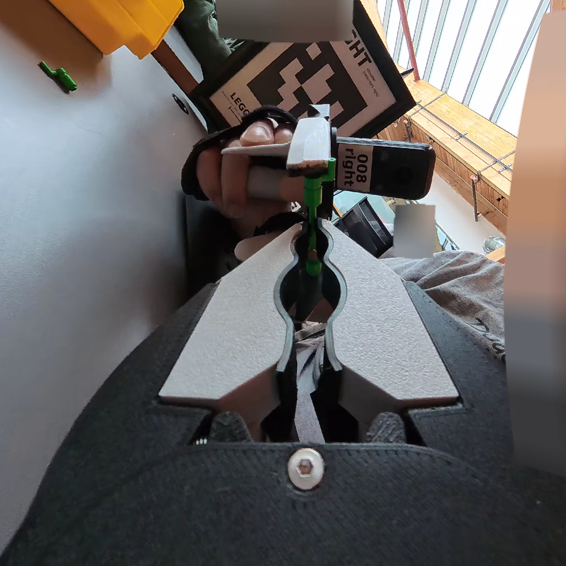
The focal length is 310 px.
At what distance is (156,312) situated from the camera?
206 mm

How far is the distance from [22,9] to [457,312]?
0.470 m

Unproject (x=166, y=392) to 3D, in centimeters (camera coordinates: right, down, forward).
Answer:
(-2.4, 2.2, 7.1)

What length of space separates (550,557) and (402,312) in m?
0.050

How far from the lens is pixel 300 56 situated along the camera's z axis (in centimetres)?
48.0

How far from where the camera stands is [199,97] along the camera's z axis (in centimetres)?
52.6

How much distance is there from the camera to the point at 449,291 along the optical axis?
1.070 ft

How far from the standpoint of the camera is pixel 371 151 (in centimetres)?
23.7

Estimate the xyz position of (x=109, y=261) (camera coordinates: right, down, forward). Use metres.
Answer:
(-0.099, -0.014, 0.193)

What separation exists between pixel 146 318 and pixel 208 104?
477 mm

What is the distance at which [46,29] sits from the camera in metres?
0.263

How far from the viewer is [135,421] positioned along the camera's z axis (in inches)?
2.65

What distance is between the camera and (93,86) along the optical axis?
28.0cm

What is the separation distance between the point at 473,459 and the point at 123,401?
0.068 m

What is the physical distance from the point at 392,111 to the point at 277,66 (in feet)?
0.695

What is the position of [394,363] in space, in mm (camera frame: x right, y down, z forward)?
(26, 18, 71)

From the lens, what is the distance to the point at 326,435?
0.282m
